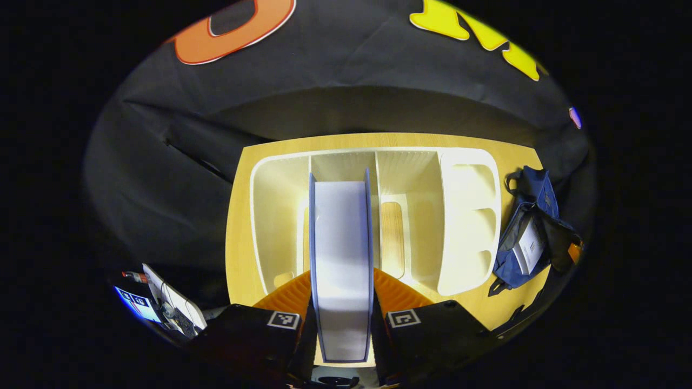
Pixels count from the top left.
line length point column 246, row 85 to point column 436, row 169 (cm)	33
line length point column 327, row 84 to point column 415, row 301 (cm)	31
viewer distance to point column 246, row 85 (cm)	19
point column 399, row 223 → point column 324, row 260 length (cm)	27
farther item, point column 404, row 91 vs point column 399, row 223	point column 399, row 223
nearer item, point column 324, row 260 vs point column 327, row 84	point column 324, row 260
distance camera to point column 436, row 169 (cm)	20
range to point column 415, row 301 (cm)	8
